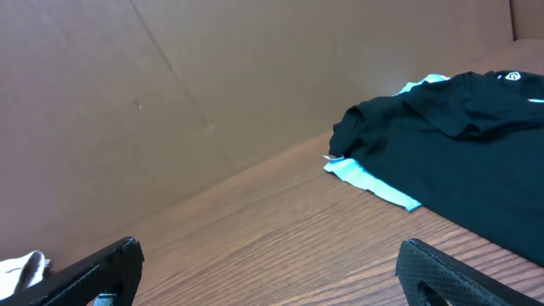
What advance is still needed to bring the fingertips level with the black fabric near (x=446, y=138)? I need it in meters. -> 0.269 meters in the pointing direction.
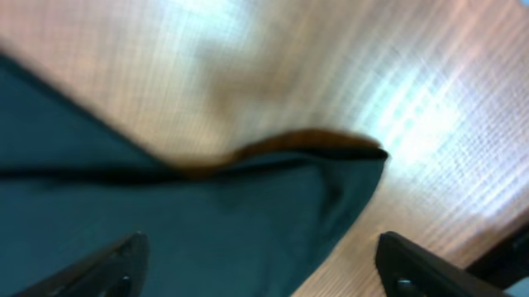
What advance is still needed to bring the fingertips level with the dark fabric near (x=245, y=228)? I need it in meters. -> 0.089 meters in the pointing direction.
